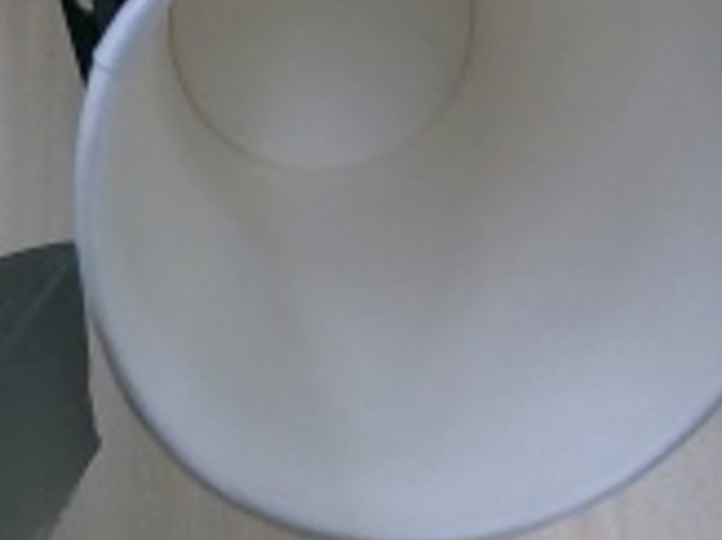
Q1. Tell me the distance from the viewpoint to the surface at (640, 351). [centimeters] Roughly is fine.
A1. 12 centimeters

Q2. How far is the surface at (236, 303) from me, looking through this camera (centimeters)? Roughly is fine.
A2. 13 centimeters

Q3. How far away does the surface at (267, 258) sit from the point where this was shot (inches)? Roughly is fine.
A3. 6 inches

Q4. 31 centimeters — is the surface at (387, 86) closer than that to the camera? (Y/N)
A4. Y

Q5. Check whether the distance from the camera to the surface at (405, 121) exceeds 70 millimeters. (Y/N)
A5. Y

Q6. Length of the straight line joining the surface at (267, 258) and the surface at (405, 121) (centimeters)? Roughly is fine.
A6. 4 centimeters

